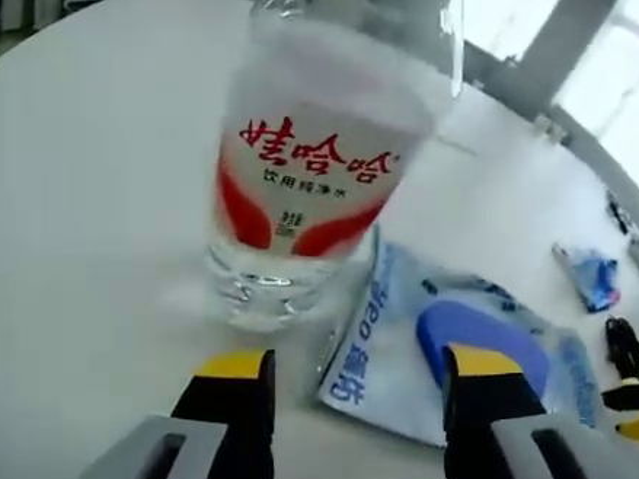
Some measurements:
distance camera the spot at (156, 117)
I need it in millimetres. A rough figure will do. Return JSON.
=> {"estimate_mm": 208}
Find the distance between the spot at (539, 8) and the camera. I need it in millimetres. A rough figure will do. Return JSON.
=> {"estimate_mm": 1859}
Checking: how far is the spot at (532, 12) from my camera right now, in millimetres? A rough figure will do. Return JSON.
=> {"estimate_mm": 1960}
what is distance of the spot at (297, 293) to the camera
I need it in millimetres. A rough figure will do. Return JSON.
=> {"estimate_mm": 108}
